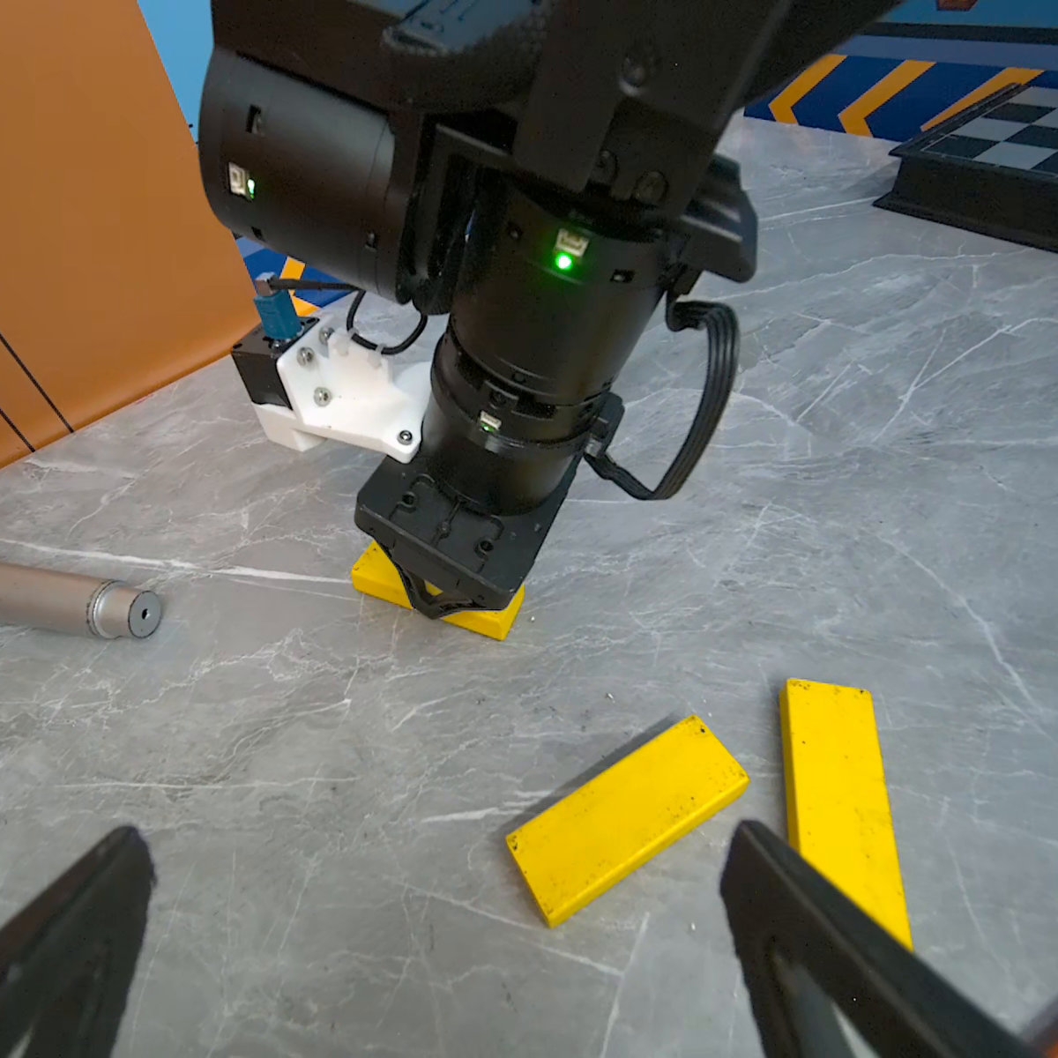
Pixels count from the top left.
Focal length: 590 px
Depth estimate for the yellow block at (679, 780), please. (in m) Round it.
0.23 m.
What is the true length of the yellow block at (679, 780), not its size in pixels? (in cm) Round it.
9 cm.
